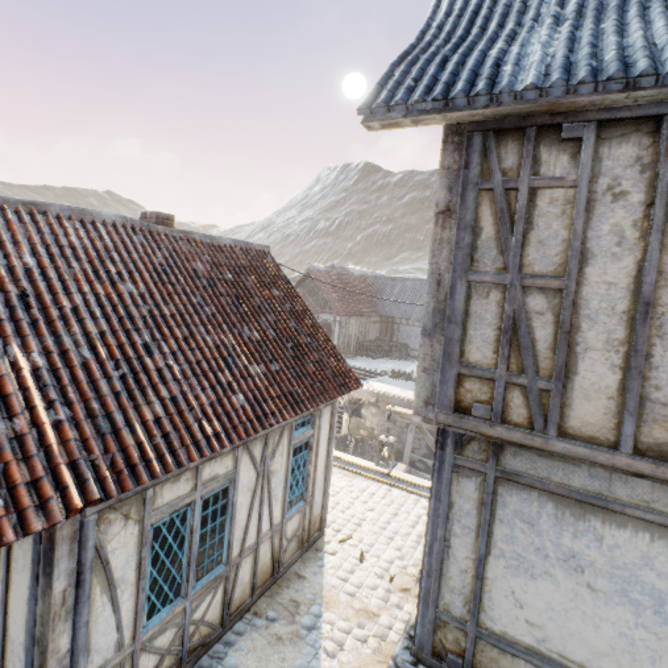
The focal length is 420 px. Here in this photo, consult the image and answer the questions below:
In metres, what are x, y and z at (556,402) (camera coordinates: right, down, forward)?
(1.93, 0.58, 3.94)

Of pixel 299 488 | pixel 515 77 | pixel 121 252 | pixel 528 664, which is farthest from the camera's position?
pixel 299 488

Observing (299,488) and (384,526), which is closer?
(299,488)

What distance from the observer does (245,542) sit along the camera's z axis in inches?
261

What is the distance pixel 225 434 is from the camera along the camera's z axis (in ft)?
19.1

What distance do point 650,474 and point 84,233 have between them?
7.30 metres

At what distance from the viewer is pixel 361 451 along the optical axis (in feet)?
67.0

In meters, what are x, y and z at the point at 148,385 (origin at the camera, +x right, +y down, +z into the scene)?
(-2.41, 0.65, 5.33)

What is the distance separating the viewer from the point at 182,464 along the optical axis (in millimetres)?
4980

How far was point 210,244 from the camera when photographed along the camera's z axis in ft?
28.6

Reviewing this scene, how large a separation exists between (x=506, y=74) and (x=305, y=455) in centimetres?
662

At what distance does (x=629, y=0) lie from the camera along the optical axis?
4098mm

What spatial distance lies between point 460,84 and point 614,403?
9.97 feet

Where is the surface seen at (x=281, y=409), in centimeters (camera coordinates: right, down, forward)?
(-90, 121, 703)

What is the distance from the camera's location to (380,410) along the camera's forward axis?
849 inches

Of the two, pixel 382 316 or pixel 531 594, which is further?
pixel 382 316

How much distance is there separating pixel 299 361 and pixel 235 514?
315 centimetres

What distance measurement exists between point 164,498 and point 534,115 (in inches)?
219

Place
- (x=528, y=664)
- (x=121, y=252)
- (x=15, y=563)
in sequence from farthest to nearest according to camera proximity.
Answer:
1. (x=121, y=252)
2. (x=528, y=664)
3. (x=15, y=563)

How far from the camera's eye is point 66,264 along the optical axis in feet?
18.0

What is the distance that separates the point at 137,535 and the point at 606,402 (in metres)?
4.83

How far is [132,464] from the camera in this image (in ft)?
14.8

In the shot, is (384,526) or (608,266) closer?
(608,266)
